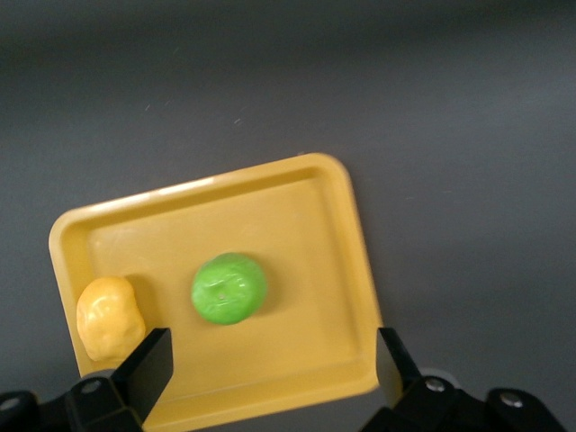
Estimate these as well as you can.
Given 60 cm, is pixel (554, 241) nearer the camera than that? Yes or no?

yes

camera to pixel (456, 343) distance pls

about 39.6 cm

How far does pixel (210, 274) sit from pixel (476, 77)?

about 36.1 cm

How much distance separates the camera from pixel (476, 77)?

about 38.9 cm

does the camera sit more than 18 cm from pixel (210, 274)
Yes or no?

yes

Find the depth of pixel (158, 250).

about 39.0 cm

